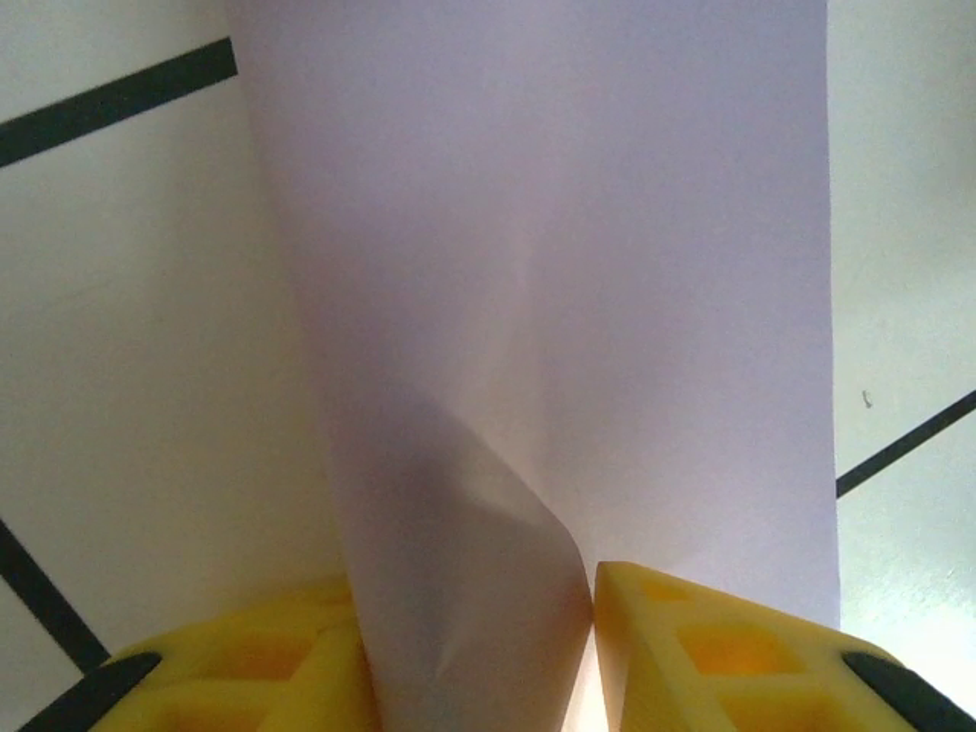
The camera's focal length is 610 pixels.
<question>Given the gripper's current pointing direction, how far ahead of the fingertips is the paper sheet at column 554, row 206, in millimetres? Number only.</question>
<answer>16</answer>
<question>You're looking through the wrist camera. How would you move to aim straight at the paper sheet at column 554, row 206, in millimetres?</question>
<answer>right: 8 and up: 55</answer>
